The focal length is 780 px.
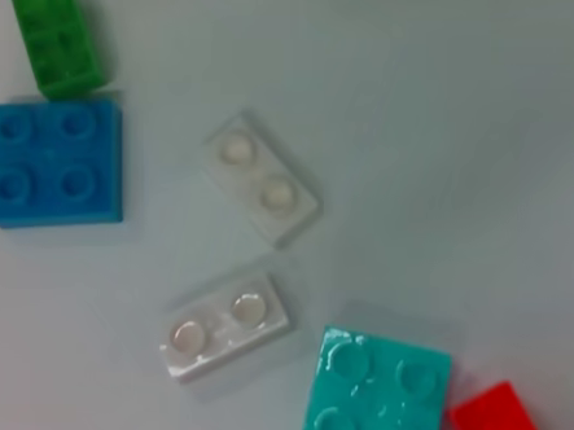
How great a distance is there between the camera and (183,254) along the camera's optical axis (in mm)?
201

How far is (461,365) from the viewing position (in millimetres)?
190

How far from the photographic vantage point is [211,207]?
0.20 m

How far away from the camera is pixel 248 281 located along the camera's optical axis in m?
0.19

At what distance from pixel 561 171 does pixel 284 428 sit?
3.75 inches

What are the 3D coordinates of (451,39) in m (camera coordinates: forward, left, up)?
(0.210, -0.045, 0.048)

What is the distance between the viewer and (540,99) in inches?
8.06

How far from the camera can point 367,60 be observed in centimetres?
21.0

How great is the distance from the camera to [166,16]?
216mm

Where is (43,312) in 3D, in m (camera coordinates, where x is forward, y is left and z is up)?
(0.199, 0.060, -0.024)

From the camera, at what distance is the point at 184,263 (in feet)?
0.66

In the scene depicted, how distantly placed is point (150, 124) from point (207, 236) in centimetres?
3.4

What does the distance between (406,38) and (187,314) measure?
3.67 inches

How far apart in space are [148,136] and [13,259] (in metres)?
0.04

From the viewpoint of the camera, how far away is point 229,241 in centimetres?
20.1

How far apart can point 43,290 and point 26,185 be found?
0.03m

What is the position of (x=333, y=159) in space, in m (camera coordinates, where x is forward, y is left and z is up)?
(0.204, -0.012, 0.014)

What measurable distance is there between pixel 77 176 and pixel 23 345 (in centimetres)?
4.3
